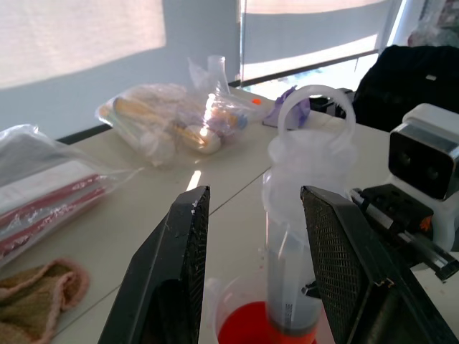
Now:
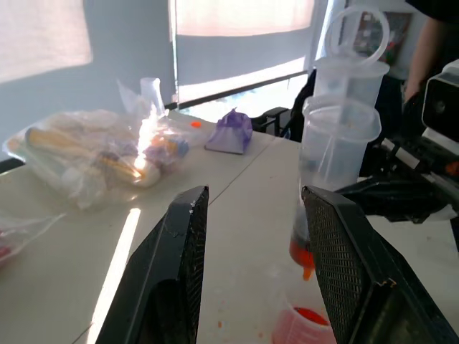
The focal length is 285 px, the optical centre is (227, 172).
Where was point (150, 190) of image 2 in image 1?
[211, 156]
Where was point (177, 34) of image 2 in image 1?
[245, 12]
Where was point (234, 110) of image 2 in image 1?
[293, 88]
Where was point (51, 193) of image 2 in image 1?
[131, 153]
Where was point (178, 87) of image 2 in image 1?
[242, 65]
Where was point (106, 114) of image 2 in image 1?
[177, 88]
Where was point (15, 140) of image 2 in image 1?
[105, 107]
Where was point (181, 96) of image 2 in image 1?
[245, 74]
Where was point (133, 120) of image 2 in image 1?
[199, 93]
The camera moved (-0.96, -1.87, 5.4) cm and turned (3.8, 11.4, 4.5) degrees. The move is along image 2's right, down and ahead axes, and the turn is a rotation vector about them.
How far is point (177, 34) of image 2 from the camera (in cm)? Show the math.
Same point in image 1: (245, 12)
Lens distortion: small
Without the rotation = (245, 12) rotated by (-3.8, -11.4, -4.5) degrees = (177, 36)
Parallax in y = 36 - 34 = 2 px, too small to triangulate
Depth by eye ≈ 103.5 cm
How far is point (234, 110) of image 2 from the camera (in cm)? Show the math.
Same point in image 1: (293, 88)
Lens distortion: small
Without the rotation = (293, 88) rotated by (-3.8, -11.4, -4.5) degrees = (229, 107)
Parallax in x = 229 - 234 = -5 px, too small to triangulate
Depth by eye ≈ 69.1 cm
